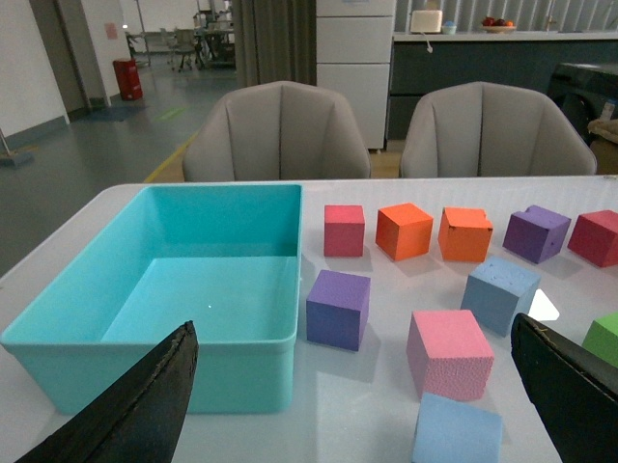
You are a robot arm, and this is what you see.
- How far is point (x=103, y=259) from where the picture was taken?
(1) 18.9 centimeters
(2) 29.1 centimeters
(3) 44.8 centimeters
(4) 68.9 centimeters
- 3
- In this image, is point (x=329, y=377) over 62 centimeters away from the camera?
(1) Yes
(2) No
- 2
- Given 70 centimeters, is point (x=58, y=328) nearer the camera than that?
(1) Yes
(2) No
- 1
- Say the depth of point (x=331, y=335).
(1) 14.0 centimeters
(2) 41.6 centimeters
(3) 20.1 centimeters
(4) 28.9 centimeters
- 2
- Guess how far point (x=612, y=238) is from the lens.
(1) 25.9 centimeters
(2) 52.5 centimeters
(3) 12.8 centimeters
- 2
